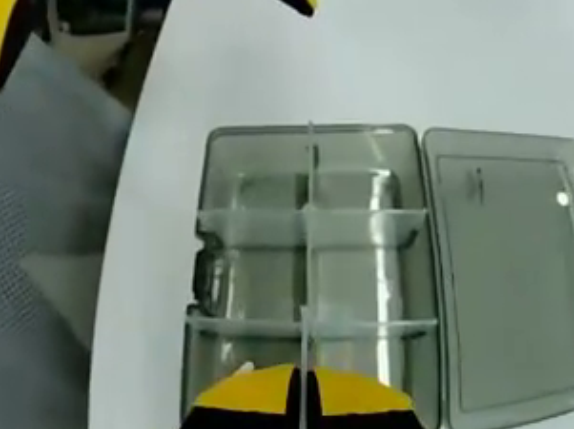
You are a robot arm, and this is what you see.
Input: Range to the point at [397, 302]?
(a) 115 millimetres
(b) 215 millimetres
Output: b
Input: How far back from the lens is the box seen at [264, 273]?
(a) 230 millimetres
(b) 137 millimetres
Output: a
Input: what depth is the point at [222, 298] at
(a) 135 millimetres
(b) 227 millimetres
Output: b
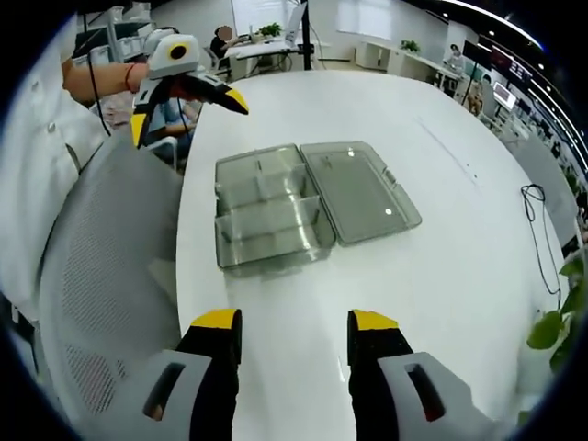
Input: Range to the point at [390, 299]?
(a) 82 millimetres
(b) 55 millimetres
(c) 124 millimetres
(d) 186 millimetres
Output: d
Input: How far back from the lens is the tray seen at [267, 221]?
(a) 150 millimetres
(b) 222 millimetres
(c) 69 millimetres
(d) 102 millimetres
Output: b
Input: what depth is the point at [303, 100] at
(a) 726 millimetres
(b) 438 millimetres
Output: b
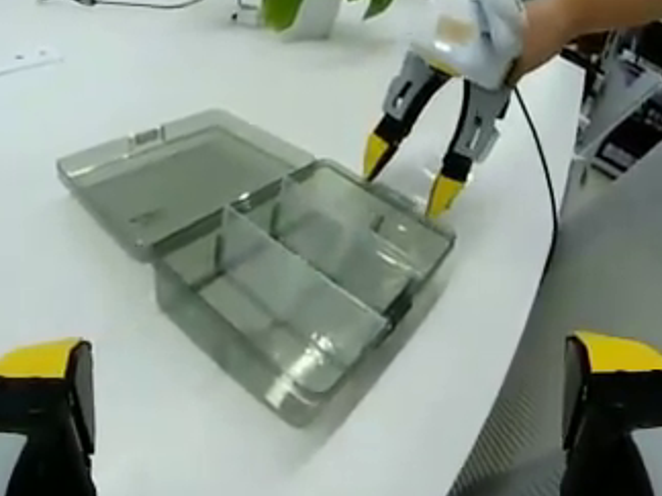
Input: Range to the point at [460, 327]?
(a) 149 millimetres
(b) 553 millimetres
(c) 287 millimetres
Output: c
Input: How far back from the lens is the point at [101, 490]?
(a) 335 millimetres
(b) 69 millimetres
(c) 152 millimetres
Output: c
Input: what depth is the point at [188, 439] at
(a) 186 millimetres
(b) 574 millimetres
(c) 106 millimetres
(d) 327 millimetres
Output: a
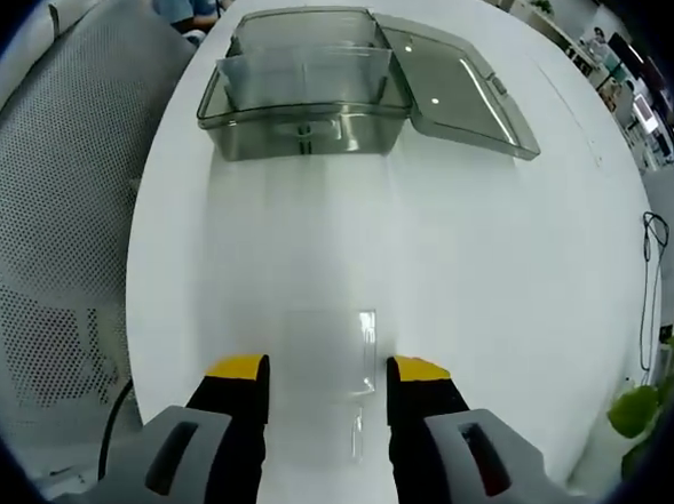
Input: Range to the point at [276, 170]?
(a) 142 millimetres
(b) 70 millimetres
Output: a
Input: How far back from the lens is the box seen at [303, 130]?
(a) 870 millimetres
(b) 445 millimetres
(c) 116 millimetres
(d) 228 millimetres
Output: c
Input: what depth is the point at [366, 343] at
(a) 204 millimetres
(b) 341 millimetres
(c) 122 millimetres
(d) 73 millimetres
Output: c
